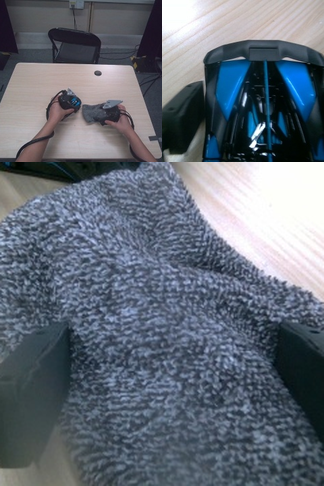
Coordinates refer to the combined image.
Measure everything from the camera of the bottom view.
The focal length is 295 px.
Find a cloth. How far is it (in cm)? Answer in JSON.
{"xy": [173, 351], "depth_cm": 8.4}
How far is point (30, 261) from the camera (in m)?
0.10
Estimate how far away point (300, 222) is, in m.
0.15
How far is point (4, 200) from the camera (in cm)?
15.9
